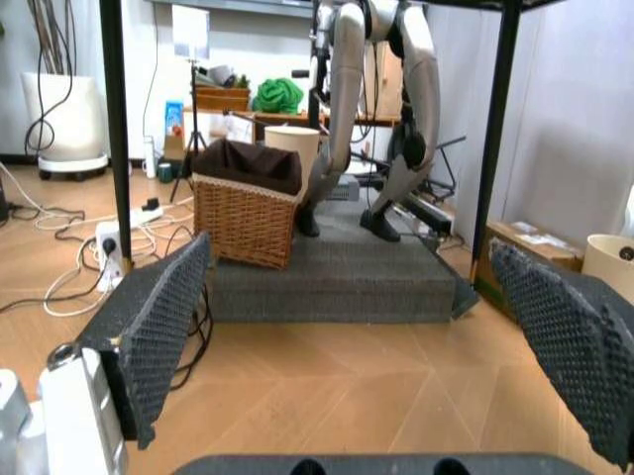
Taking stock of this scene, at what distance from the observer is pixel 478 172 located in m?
1.585

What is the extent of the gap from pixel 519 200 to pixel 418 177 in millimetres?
465

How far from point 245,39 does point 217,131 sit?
61.9cm

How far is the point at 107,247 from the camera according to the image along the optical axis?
1.056 meters

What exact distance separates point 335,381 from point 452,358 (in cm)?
35.1

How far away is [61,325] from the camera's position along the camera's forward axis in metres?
0.918

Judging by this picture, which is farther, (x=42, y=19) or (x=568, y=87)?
(x=42, y=19)

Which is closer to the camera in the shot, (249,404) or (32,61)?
(249,404)

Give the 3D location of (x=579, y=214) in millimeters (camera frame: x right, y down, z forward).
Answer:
(874, -57, 1055)

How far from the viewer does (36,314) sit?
95.0cm

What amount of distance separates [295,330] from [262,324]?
10.5cm

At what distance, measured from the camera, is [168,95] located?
243.8 centimetres

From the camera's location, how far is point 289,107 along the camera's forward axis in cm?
231.2

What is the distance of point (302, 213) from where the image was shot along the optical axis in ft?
4.161

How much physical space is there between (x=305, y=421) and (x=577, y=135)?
43.47 inches

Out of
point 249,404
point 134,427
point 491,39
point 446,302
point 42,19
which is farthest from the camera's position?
point 42,19

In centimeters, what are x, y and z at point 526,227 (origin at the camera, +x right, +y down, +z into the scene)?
(78.1, -2.8, 117.9)

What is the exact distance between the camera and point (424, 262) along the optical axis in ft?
3.653

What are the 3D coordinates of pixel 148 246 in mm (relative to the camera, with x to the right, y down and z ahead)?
(-713, 30, 1365)

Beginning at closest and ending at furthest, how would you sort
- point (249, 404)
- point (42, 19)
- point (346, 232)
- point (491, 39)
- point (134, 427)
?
point (134, 427)
point (249, 404)
point (346, 232)
point (491, 39)
point (42, 19)

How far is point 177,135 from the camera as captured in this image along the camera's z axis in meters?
2.283

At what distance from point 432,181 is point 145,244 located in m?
1.708

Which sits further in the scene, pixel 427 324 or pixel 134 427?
pixel 427 324
